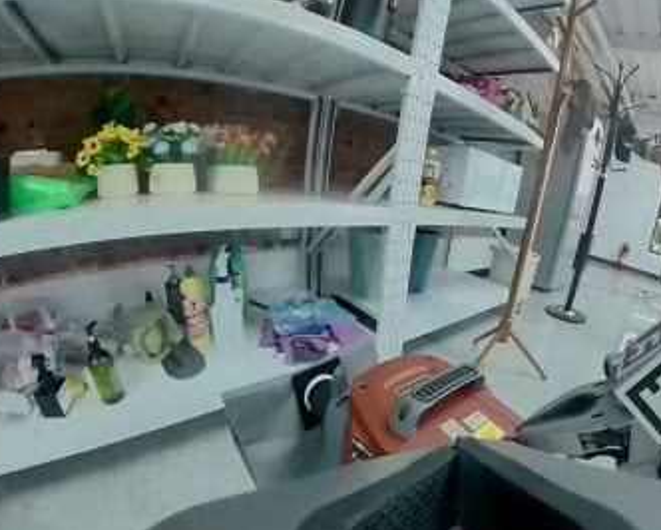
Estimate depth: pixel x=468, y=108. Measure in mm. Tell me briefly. Pixel x=468, y=108 has a depth from the camera of 914 mm.
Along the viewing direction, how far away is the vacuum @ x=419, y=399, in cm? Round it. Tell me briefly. Along the camera's viewing axis, the vacuum @ x=419, y=399 is 29 cm out.
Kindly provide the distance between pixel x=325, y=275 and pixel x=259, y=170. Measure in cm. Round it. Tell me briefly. The Euclidean distance from pixel x=325, y=275 to pixel x=259, y=170 measures 56 cm.
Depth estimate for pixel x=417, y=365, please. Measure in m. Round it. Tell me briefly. Measured from the camera, pixel x=417, y=365 is 0.40 m away.
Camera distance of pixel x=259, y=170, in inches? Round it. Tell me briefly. In this image, the depth of pixel x=259, y=170 is roughly 52 in.
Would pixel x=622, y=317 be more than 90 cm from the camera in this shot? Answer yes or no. Yes
